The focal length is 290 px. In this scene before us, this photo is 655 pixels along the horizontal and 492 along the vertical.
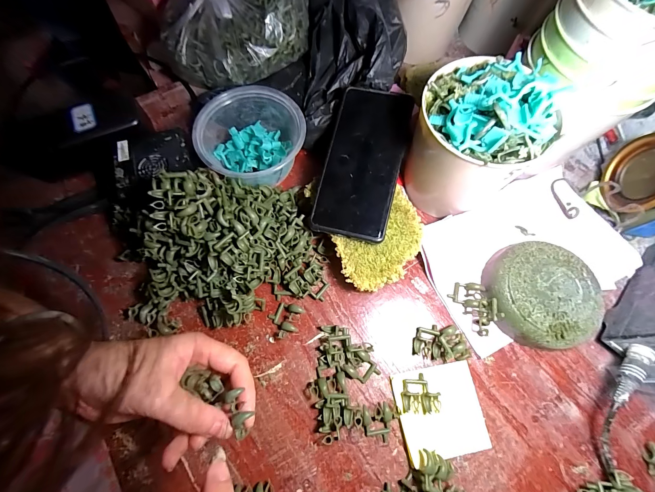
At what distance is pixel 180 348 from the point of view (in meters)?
0.231

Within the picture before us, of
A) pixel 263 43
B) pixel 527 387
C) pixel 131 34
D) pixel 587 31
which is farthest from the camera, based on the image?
pixel 131 34

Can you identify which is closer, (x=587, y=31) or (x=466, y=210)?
(x=587, y=31)

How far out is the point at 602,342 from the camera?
0.972 ft

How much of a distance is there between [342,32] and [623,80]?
10.59 inches

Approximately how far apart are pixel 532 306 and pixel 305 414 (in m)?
0.237

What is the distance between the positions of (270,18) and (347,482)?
1.551 ft

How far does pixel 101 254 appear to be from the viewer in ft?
1.063

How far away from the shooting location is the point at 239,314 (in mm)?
291

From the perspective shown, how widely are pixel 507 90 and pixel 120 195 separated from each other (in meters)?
0.362

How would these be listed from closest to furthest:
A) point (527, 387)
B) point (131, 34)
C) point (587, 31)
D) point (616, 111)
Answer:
1. point (587, 31)
2. point (616, 111)
3. point (527, 387)
4. point (131, 34)

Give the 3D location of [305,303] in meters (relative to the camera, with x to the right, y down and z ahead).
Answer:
(-0.023, 0.061, 0.310)

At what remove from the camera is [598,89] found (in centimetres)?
23.4

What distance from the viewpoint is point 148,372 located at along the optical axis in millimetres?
208

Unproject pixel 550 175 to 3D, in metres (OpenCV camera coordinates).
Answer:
(0.270, -0.085, 0.354)

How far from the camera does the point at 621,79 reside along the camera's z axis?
0.729ft

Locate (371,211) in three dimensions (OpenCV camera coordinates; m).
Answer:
(0.043, -0.034, 0.288)

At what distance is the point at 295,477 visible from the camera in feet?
0.851

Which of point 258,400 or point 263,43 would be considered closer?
point 258,400

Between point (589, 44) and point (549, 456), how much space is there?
346 millimetres

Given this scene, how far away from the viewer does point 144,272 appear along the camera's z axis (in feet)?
1.053

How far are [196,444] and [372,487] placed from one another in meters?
0.157

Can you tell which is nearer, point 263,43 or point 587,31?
point 587,31
